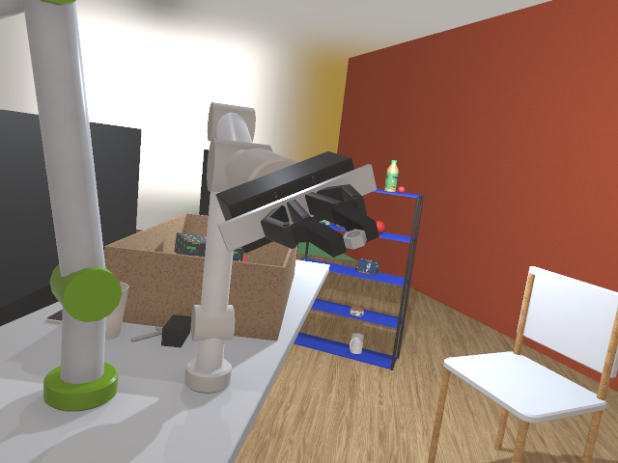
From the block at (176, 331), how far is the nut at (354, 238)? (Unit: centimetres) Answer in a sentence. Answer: The distance separating the block at (176, 331) and the nut at (354, 238) is roughly 75.2 centimeters.
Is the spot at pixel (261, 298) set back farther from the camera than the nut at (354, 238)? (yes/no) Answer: Yes
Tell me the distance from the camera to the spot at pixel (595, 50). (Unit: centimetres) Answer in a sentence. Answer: The distance between the lens and the spot at pixel (595, 50) is 305.0 centimeters.
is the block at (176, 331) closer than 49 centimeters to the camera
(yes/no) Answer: No
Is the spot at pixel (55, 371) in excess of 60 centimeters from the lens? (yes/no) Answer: Yes
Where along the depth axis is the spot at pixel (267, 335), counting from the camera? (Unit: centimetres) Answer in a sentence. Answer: Looking through the camera, the spot at pixel (267, 335) is about 104.0 centimeters away.
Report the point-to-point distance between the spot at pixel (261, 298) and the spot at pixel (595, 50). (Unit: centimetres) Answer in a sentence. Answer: Between the spot at pixel (261, 298) and the spot at pixel (595, 50), the distance is 313.2 centimeters.
